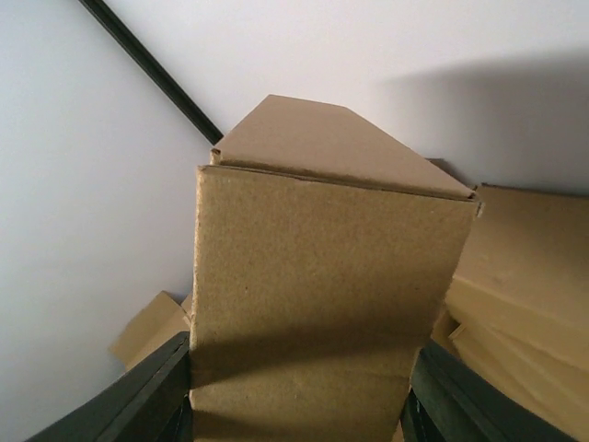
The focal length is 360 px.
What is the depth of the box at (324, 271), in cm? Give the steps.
Real size ~ 5.0 cm
Edges: (195, 266), (450, 277)
Size in the image = sqrt((450 - 195)**2 + (277 - 266)**2) = 255 px
Depth = focal length * real size / size in the image = 360 * 5.0 / 255 = 7.1 cm
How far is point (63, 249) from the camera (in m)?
0.74
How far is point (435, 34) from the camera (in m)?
0.24
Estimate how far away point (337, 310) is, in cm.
7.4
